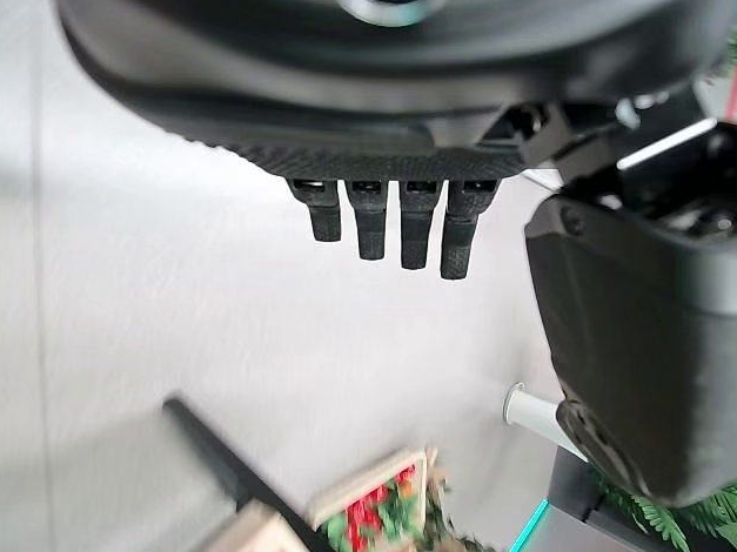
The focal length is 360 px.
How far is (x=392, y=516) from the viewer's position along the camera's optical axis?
102.0 cm

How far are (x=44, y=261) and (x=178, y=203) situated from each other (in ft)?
0.641

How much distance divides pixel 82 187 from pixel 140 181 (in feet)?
0.241

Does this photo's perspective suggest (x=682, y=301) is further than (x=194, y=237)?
No

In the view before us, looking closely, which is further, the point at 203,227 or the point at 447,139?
the point at 203,227

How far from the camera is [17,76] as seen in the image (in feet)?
1.538

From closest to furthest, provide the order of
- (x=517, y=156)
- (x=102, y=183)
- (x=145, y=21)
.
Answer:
(x=145, y=21) < (x=517, y=156) < (x=102, y=183)

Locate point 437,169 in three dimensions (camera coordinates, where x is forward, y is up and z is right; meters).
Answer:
(0.079, 0.024, 0.015)

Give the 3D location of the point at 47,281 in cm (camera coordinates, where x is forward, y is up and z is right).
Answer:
(52.3, -0.8, -44.6)

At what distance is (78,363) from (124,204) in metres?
0.250

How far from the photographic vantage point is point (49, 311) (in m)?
0.529

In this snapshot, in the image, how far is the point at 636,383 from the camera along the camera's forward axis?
7.0 centimetres

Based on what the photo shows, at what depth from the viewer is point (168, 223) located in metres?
0.621

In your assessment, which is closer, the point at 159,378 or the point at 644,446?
the point at 644,446

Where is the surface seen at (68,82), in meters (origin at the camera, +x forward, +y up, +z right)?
(0.507, 0.257, -0.399)

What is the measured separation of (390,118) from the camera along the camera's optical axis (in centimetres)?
5.9

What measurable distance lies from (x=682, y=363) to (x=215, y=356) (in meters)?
0.753

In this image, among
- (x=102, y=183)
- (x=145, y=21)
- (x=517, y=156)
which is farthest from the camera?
(x=102, y=183)

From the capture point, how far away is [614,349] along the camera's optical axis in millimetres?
73

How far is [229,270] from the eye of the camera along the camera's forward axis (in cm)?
70.5

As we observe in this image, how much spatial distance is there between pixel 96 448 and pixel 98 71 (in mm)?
737

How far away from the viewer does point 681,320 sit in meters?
0.059

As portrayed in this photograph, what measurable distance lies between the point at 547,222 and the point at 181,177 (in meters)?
0.668
